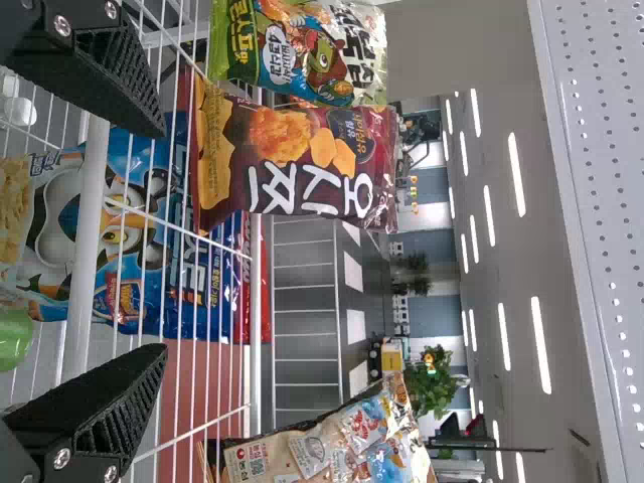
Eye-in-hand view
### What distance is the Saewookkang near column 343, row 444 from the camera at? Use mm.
358 millimetres

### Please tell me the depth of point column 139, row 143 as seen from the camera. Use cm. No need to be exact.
45 centimetres

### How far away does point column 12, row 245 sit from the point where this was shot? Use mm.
433 millimetres

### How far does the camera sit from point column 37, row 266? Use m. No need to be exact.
0.42 metres

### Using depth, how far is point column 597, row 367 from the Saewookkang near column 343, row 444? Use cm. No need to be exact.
24 centimetres

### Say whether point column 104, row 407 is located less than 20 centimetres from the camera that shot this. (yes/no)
yes

